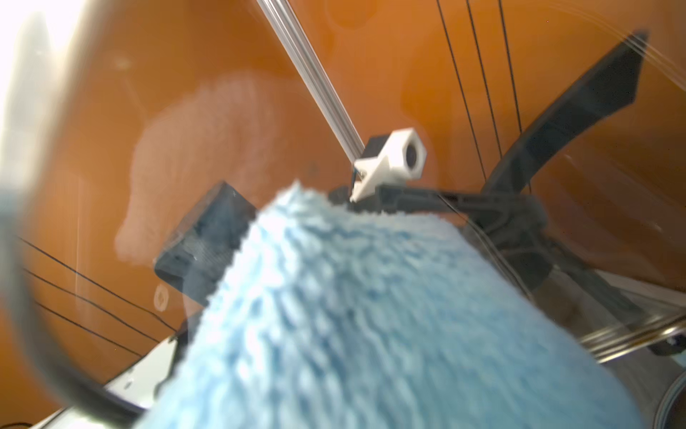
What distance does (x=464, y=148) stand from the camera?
471mm

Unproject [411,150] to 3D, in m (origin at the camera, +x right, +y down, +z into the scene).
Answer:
(0.064, -0.046, 0.201)

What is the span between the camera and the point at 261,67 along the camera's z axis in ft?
1.848

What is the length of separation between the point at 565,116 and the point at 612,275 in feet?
1.588

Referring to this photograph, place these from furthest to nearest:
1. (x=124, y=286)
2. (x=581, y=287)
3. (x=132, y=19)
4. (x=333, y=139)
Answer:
(x=333, y=139), (x=124, y=286), (x=132, y=19), (x=581, y=287)

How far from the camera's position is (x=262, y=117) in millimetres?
582

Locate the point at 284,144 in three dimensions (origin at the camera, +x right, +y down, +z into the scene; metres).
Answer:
(-0.132, -0.157, 0.622)

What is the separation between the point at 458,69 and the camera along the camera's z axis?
1.240ft

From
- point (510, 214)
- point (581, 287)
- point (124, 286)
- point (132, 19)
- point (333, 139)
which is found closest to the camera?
point (510, 214)

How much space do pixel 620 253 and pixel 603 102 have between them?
0.442 meters

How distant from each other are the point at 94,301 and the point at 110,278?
1.94 inches

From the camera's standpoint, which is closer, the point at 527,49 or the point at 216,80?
the point at 527,49

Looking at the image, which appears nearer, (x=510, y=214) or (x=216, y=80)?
(x=510, y=214)

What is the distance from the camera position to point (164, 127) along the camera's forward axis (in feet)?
1.585

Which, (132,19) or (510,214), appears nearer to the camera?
(510,214)

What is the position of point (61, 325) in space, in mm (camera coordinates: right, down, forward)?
(-521, 207, 456)

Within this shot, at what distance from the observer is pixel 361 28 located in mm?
448

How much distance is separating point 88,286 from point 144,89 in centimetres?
37.2

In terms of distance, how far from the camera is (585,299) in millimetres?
330

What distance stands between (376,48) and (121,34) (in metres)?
0.463

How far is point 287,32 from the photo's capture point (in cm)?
55.8

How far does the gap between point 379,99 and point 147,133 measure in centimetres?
48.2

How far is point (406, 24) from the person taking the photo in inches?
15.22
